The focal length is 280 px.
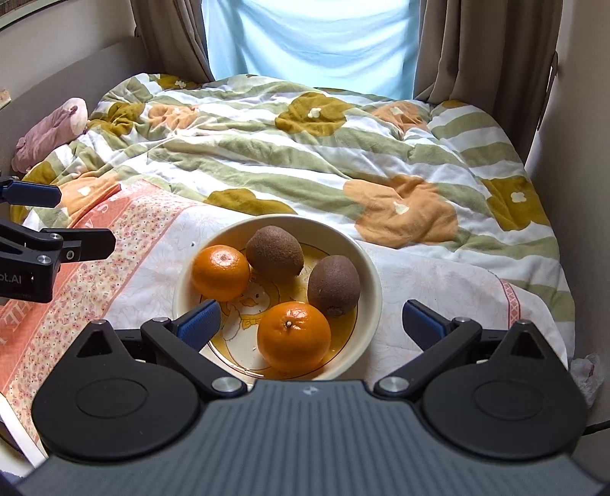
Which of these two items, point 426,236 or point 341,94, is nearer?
point 426,236

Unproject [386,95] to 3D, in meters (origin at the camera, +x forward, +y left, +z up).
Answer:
(1.280, -0.396, 0.714)

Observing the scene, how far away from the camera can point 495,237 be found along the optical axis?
572 mm

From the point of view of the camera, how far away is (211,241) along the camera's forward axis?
1.000 feet

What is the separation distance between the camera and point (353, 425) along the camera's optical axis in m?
0.045

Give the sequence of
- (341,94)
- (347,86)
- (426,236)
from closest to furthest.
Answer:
(426,236) → (341,94) → (347,86)

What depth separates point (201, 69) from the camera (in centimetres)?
132.6

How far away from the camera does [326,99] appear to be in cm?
91.8

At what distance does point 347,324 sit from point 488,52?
1135 mm

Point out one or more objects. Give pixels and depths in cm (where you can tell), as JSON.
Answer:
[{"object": "crumpled white bag", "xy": [585, 372]}, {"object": "flowered striped quilt", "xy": [305, 145], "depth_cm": 82.4}, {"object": "pink soft toy", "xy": [53, 130]}, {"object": "cream bowl", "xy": [372, 282], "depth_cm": 26.6}]

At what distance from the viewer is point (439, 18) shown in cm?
75.7

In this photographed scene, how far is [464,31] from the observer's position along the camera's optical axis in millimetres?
716

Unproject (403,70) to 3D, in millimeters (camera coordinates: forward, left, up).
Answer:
(1173, -468, 818)

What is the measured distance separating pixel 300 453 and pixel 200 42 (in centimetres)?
174.1

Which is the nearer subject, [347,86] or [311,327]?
[311,327]

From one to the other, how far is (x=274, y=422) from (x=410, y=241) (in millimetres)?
590

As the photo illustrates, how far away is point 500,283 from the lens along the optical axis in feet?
0.981

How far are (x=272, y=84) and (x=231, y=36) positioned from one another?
614 millimetres
